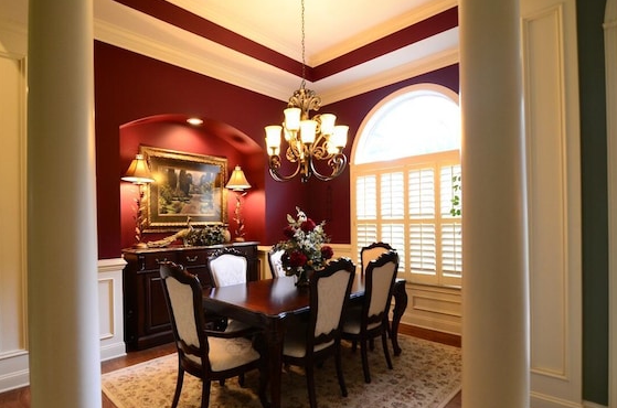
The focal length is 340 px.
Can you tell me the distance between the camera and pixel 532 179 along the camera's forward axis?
7.94 ft

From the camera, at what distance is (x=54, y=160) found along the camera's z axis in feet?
4.13

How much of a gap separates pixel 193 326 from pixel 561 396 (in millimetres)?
2476

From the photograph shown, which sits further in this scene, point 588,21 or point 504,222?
point 588,21

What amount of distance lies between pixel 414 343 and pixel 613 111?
2665 mm

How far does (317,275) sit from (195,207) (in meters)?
2.90

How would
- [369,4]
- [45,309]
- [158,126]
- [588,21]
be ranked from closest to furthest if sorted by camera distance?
[45,309]
[588,21]
[369,4]
[158,126]

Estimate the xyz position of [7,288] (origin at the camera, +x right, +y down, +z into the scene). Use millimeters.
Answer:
(-2474, 694, 2655)

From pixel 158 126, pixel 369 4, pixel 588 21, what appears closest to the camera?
pixel 588 21

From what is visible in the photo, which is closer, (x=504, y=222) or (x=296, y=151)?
(x=504, y=222)

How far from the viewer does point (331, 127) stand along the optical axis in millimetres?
2973

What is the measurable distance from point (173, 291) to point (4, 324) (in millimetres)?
1689

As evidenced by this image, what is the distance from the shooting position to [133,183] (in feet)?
13.5

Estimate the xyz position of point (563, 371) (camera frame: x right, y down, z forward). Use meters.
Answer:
(1.70, 1.12, 2.29)

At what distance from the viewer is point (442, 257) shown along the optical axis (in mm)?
4073

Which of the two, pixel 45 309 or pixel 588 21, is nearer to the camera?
pixel 45 309

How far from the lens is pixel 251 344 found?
96.1 inches

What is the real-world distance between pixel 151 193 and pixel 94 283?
10.2ft

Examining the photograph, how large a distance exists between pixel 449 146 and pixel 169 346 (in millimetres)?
3978

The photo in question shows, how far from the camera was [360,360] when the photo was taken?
3.27 meters

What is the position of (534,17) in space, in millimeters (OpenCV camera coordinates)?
(1570, -1299, 2450)

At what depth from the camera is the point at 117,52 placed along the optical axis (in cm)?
347

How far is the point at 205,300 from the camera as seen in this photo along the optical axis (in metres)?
2.60
